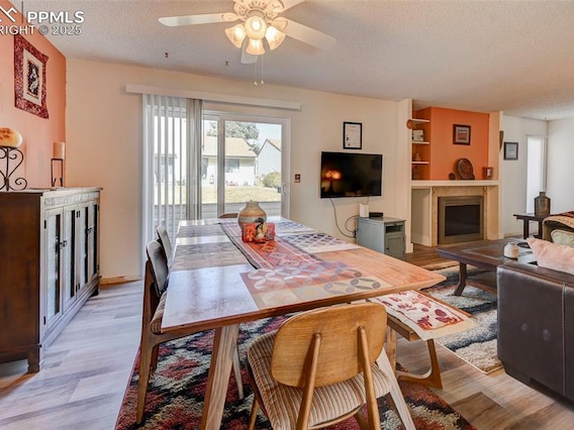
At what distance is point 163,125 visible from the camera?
334cm

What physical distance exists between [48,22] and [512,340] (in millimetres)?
3970

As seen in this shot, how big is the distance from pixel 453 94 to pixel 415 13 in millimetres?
2528

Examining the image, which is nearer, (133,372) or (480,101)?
(133,372)

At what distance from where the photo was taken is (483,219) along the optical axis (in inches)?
221

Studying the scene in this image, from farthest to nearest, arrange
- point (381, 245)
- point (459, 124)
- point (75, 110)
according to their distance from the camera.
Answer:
point (459, 124)
point (381, 245)
point (75, 110)

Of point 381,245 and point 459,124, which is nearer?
point 381,245

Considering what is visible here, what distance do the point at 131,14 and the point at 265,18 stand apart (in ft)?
4.02

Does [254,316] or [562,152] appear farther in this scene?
[562,152]

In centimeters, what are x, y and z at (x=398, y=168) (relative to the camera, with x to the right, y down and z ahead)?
(178, -75, 476)

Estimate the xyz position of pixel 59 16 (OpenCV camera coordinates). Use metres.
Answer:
(-1.77, -1.54, 2.26)

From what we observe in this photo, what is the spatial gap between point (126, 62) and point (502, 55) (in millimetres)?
3821

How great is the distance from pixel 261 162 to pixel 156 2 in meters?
2.07

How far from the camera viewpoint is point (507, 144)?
19.4ft

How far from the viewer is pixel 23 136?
231 centimetres

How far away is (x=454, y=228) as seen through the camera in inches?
211

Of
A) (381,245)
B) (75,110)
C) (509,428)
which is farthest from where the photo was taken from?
(381,245)

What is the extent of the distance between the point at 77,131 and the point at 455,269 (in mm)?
4665

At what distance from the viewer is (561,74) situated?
3518 millimetres

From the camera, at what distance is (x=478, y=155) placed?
218 inches

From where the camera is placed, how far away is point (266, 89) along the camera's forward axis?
150 inches

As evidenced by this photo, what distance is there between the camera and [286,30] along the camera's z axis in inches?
74.0

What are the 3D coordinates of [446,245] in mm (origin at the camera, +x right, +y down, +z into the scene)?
(2735, 531, 5153)
